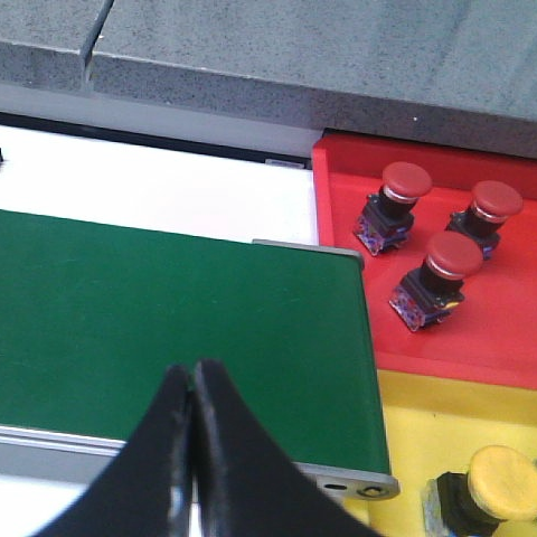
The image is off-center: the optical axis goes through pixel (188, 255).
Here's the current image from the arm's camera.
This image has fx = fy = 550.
If the camera's axes are x right, y down, z forward, what are the coordinates of the red button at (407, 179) relative to the camera, in meters?
=> (0.168, -0.059, 0.427)
